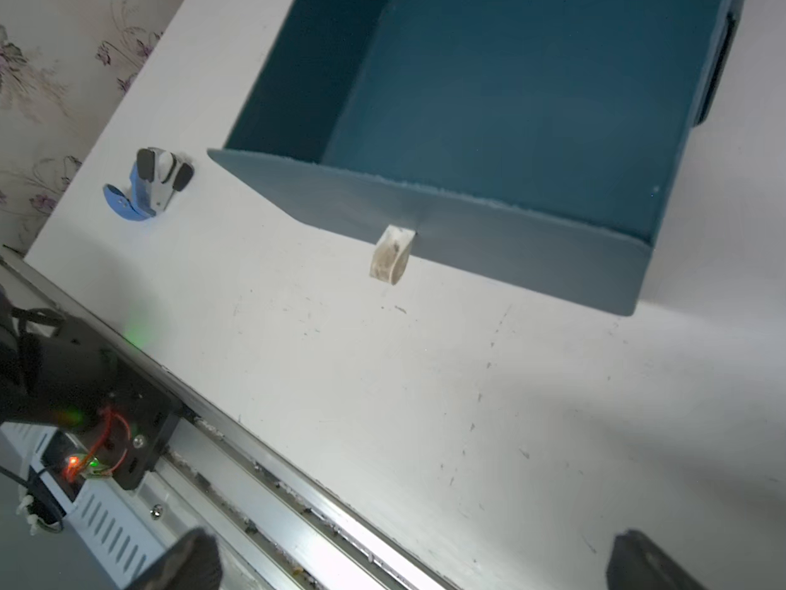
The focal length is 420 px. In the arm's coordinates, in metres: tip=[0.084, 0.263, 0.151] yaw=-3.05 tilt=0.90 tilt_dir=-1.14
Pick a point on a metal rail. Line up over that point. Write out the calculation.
Metal rail: at (319, 525)
Spot straight below the gripper: (512, 518)
Gap right in the picture ≈ -0.118 m
Gap up in the picture ≈ -0.007 m
Picture right, in the arm's axes = (cos(yaw), sin(yaw)) = (cos(-3.05), sin(-3.05)) = (-0.996, -0.091)
Picture up, in the arm's axes = (-sin(yaw), cos(yaw)) = (0.091, -0.996)
Move = gap right * picture right + gap up * picture up = -0.118 * (-0.996, -0.091) + (-0.007) * (0.091, -0.996) = (0.117, 0.018) m
Goal = tip + move = (0.084, 0.263) + (0.117, 0.018) = (0.201, 0.281) m
Distance to move = sqrt(0.117^2 + 0.018^2) = 0.118 m
Lined up before the move (within 0.02 m)? 0.118 >= 0.02, so no
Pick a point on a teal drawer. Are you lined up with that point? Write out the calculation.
Teal drawer: at (503, 66)
Spot straight below the gripper: (512, 518)
Gap right in the picture ≈ 0.026 m (measured parallel to the ground, though from here the point appears left of the landing spot)
Gap up in the picture ≈ 0.197 m
Picture right, in the arm's axes = (cos(yaw), sin(yaw)) = (cos(-3.05), sin(-3.05)) = (-0.996, -0.091)
Picture up, in the arm's axes = (-sin(yaw), cos(yaw)) = (0.091, -0.996)
Move = gap right * picture right + gap up * picture up = 0.026 * (-0.996, -0.091) + 0.197 * (0.091, -0.996) = (-0.008, -0.199) m
Goal = tip + move = (0.084, 0.263) + (-0.008, -0.199) = (0.076, 0.064) m
Distance to move = sqrt((-0.008)^2 + (-0.199)^2) = 0.199 m
Lined up (within 0.02 m)? 0.199 >= 0.02, so no
